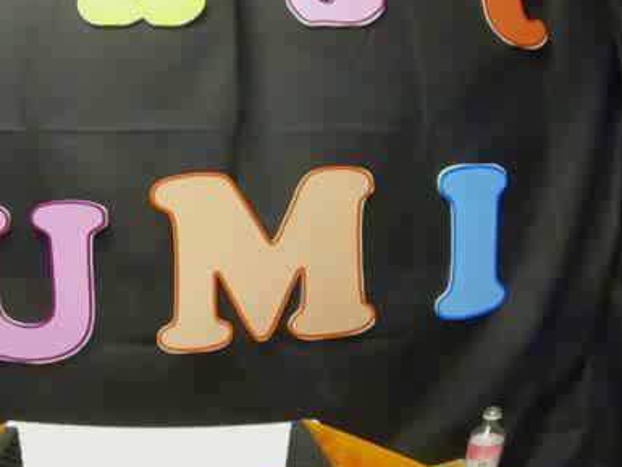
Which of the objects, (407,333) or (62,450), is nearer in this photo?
(62,450)

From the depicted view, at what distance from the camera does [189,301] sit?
28.77 inches

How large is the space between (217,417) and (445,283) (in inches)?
17.15

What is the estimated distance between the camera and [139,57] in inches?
29.30

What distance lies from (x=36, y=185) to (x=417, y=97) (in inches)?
25.44

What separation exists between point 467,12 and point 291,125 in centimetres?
46.7

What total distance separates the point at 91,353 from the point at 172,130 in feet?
1.329

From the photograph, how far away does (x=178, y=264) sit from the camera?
725mm

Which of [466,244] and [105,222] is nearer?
[105,222]

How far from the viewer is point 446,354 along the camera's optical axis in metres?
0.850

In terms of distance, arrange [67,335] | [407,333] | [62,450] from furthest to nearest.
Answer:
1. [407,333]
2. [67,335]
3. [62,450]

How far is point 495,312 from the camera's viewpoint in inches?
34.19

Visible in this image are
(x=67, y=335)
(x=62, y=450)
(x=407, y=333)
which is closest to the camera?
(x=62, y=450)

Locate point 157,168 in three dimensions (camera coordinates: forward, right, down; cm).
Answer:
(73.6, -22.6, -10.9)

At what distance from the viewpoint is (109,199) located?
71.5 centimetres

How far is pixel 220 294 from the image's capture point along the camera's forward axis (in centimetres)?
74.4

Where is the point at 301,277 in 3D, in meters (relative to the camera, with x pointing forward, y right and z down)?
(0.778, -0.013, 0.074)

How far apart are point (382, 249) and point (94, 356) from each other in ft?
1.567

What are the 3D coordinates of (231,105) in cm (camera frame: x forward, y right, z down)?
(77.1, -11.7, -22.4)

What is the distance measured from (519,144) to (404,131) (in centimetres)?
24.1

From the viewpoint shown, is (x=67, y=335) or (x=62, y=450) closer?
(x=62, y=450)

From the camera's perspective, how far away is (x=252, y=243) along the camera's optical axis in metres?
0.754

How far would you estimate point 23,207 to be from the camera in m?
0.685
